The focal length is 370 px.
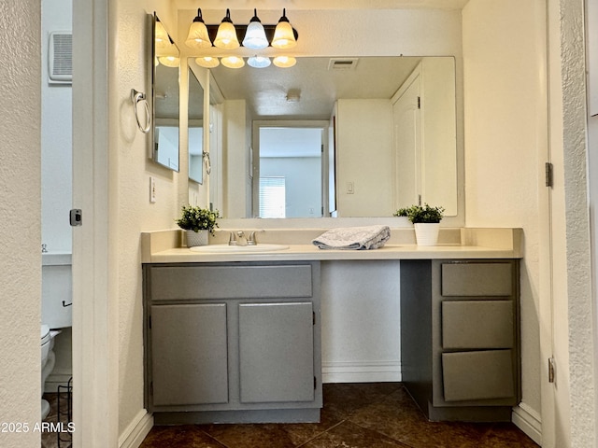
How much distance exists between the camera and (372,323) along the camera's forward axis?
2258mm

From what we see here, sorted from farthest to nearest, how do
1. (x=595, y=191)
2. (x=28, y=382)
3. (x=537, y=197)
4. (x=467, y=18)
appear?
(x=467, y=18) > (x=537, y=197) > (x=28, y=382) > (x=595, y=191)

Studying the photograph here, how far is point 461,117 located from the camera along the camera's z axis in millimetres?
2227

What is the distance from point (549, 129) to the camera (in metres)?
1.49

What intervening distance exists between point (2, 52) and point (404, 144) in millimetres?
1964

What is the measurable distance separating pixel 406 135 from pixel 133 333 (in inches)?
71.3

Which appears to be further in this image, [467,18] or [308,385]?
[467,18]

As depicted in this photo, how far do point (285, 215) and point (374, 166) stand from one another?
61cm

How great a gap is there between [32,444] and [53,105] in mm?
2061

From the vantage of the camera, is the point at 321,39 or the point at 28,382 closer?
the point at 28,382

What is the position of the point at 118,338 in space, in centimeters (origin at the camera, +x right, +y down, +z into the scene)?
(-69, 44, 142)

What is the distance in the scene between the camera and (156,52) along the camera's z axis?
176 cm

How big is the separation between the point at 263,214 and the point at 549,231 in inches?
56.8

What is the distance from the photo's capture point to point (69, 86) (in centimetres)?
221

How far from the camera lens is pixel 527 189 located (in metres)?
1.62

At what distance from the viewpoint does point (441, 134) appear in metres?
2.24

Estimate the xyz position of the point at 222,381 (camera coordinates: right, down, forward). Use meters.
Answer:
(-0.34, 0.70, 1.64)

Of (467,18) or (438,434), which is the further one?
(467,18)

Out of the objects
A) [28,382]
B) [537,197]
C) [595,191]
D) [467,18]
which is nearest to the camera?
[595,191]

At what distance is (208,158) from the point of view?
88.9 inches

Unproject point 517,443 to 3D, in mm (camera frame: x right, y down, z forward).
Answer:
(927, 935, 1575)

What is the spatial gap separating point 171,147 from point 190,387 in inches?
46.7

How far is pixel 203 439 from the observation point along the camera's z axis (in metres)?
1.62
